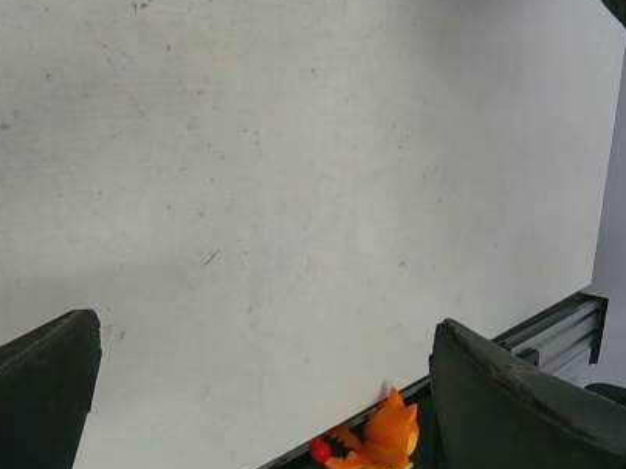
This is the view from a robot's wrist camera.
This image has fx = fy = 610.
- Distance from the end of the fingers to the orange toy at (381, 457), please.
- 0.316 m.
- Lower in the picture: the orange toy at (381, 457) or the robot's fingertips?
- The orange toy at (381, 457).
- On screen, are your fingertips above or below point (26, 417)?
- Above.
